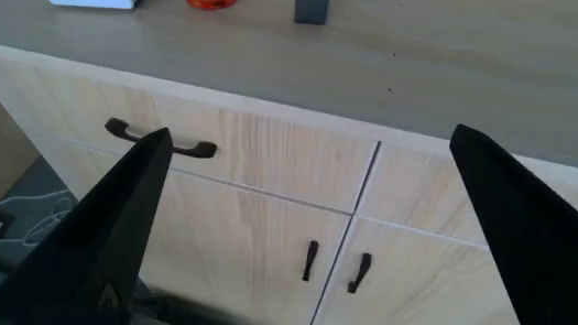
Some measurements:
Between the point at column 193, row 162 and the point at column 547, row 112, which is at greater depth?
The point at column 193, row 162 is farther.

I'm trying to tell which is farther from the camera, the point at column 476, row 301 or the point at column 315, row 184.
The point at column 476, row 301.

Please determine how far apart the point at column 315, row 184 and the point at column 127, row 187 are. (Unit: centimeters) Roughly is fine.
Best guess: 33 centimeters.

Which one's further back, the point at column 127, row 187 or the point at column 54, row 256?
The point at column 127, row 187 sits farther back.

Is the point at column 191, row 125 in excess of 20 centimeters from the lens? Yes or no?
yes

